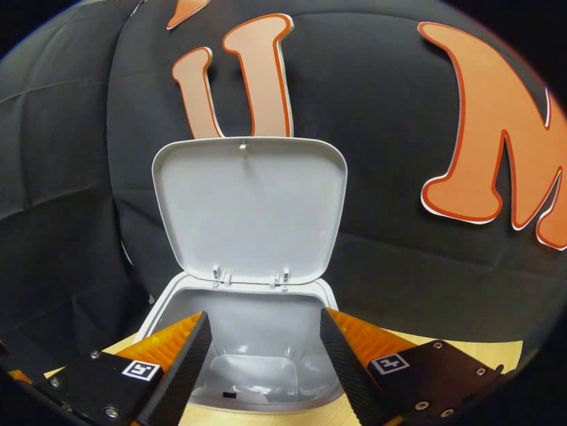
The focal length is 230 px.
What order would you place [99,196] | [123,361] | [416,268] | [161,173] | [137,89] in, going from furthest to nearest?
[99,196]
[137,89]
[416,268]
[161,173]
[123,361]

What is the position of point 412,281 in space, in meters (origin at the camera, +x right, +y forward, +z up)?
(0.222, 0.313, -0.127)

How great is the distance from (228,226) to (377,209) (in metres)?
0.201

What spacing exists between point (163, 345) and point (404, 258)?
332 mm

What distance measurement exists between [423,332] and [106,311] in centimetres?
105.5

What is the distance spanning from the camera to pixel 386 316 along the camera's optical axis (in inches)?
15.14

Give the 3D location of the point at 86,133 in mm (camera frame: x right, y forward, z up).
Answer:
(-604, 443, 300)

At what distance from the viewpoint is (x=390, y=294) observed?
1.154 feet

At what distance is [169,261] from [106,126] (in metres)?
0.563

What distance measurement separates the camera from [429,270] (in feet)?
0.934

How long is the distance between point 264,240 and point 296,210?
0.058 m

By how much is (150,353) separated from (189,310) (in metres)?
0.232

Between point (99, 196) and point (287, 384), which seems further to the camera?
point (99, 196)

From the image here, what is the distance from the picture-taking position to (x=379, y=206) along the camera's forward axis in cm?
28.7

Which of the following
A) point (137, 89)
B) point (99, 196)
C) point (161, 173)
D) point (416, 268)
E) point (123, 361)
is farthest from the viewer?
point (99, 196)

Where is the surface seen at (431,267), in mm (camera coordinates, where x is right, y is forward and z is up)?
(237, 281, -92)

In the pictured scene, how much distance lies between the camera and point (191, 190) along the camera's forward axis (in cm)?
22.0

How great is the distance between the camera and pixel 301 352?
0.364m

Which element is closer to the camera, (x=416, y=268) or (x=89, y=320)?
(x=416, y=268)

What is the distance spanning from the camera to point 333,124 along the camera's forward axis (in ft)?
0.856

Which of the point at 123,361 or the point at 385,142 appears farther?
the point at 385,142

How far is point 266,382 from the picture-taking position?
34.0 cm

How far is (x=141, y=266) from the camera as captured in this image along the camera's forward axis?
754mm
